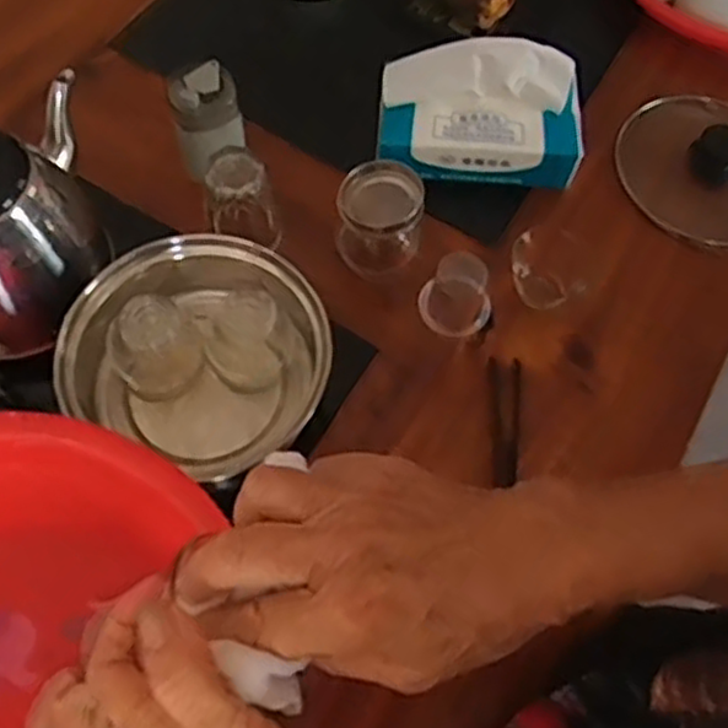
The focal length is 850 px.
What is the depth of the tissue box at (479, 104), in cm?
66.6
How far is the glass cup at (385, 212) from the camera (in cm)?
63.7
